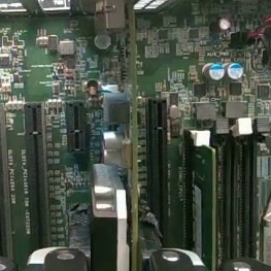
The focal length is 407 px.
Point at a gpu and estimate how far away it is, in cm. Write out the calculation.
Location: (109, 244)
Endpoints: (91, 249), (129, 249)
Size in the image = 129 - 91 = 38 px
Actual size ≈ 1.2 cm
Depth = focal length · actual size / size in the image = 407 · 1.2 / 38 = 12.9 cm
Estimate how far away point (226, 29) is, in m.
0.197
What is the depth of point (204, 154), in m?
0.191
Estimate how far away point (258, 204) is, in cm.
21.3
